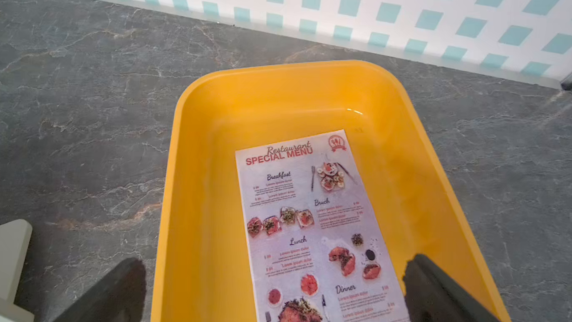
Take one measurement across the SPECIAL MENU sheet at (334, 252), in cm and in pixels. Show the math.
Real size ≈ 14.1 cm
Edge pixels: (250, 269), (385, 242)
Size in pixels = √((385 - 250)² + (269 - 242)²) = 138 px
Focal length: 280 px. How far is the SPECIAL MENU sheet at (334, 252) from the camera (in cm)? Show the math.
Depth = focal length · real size / size in pixels = 280 · 14.1 / 138 = 28.6 cm
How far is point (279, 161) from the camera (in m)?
0.34
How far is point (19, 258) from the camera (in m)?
0.27
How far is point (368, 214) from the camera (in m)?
0.31
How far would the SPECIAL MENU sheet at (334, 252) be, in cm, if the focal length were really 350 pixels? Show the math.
Depth = focal length · real size / size in pixels = 350 · 14.1 / 138 = 35.8 cm
